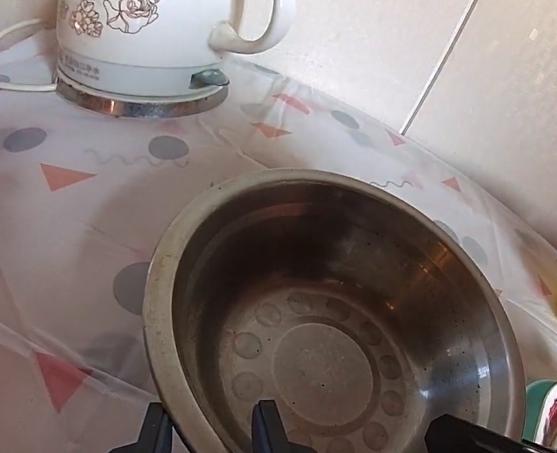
Question: When you look at this photo, can you tell me which of the two, the surface at (x=453, y=274) or the surface at (x=461, y=174), is positioned farther away from the camera that took it?
Answer: the surface at (x=461, y=174)

Question: I need to know if the surface at (x=121, y=178) is closer than 160 mm to the camera.
Answer: nope

Question: Which is nearer in depth, the surface at (x=345, y=159) or the surface at (x=363, y=367)?
Answer: the surface at (x=363, y=367)

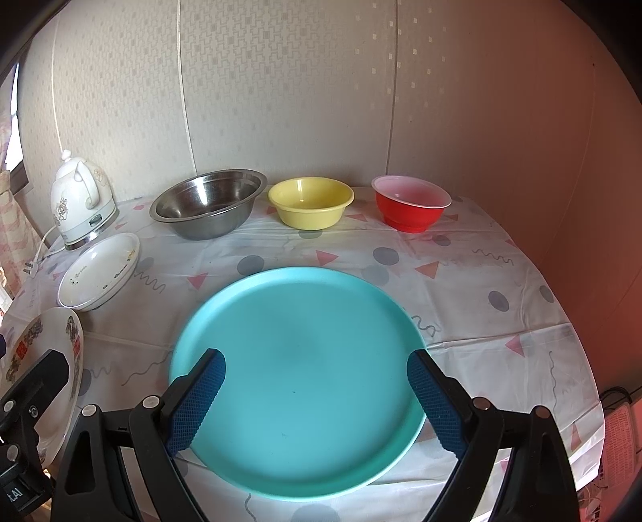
Question: When you look at this photo, can you tell me which of the two, the surface at (x=463, y=164) or the surface at (x=149, y=318), is positioned farther away from the camera that took it?
Answer: the surface at (x=463, y=164)

Question: I need to know if the surface at (x=242, y=408) is closer than 200 mm to the camera.
Answer: yep

Question: Which is nearer in depth, the surface at (x=510, y=361) or the surface at (x=141, y=278)?
Answer: the surface at (x=510, y=361)

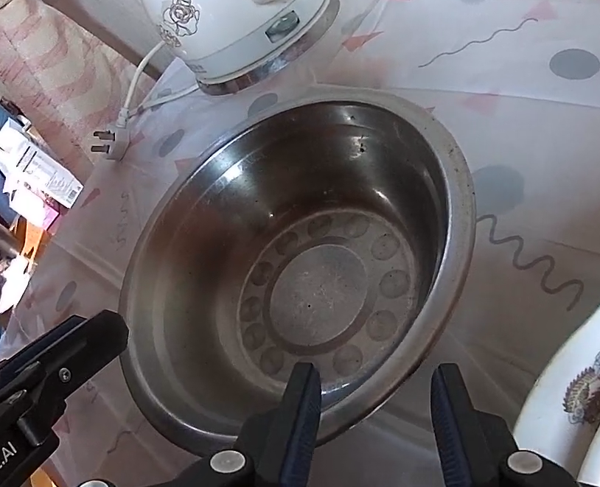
Question: When you look at this photo, can you tell me which of the two, the surface at (x=471, y=93) or the surface at (x=532, y=188), is positioned farther away from the camera that took it?
Answer: the surface at (x=471, y=93)

Question: I need to know if the surface at (x=364, y=199) is closer than 300 mm to the camera.
Answer: yep

Question: Which is nearer in depth, the surface at (x=299, y=422) or the surface at (x=214, y=234)?
Answer: the surface at (x=299, y=422)

